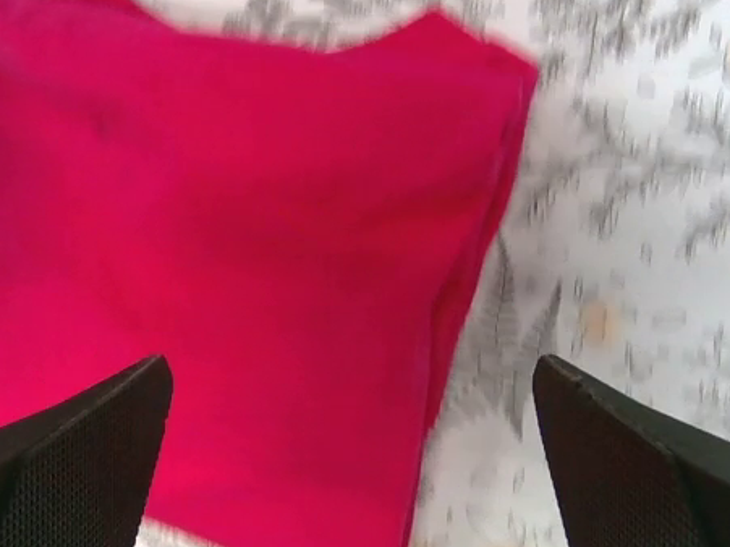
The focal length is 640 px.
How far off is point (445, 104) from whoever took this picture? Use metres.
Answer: 0.217 metres.
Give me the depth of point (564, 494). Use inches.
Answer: Maybe 5.0 inches.
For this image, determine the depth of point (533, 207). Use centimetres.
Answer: About 22.5 centimetres.
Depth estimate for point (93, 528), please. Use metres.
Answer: I'd estimate 0.104 metres.
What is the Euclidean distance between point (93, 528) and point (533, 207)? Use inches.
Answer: My estimate is 6.8 inches.
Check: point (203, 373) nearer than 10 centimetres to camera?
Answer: No
